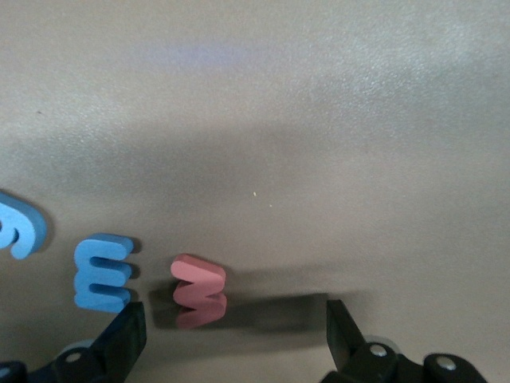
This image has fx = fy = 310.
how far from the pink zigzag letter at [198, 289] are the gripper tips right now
2.9 centimetres
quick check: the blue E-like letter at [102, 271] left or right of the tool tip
left
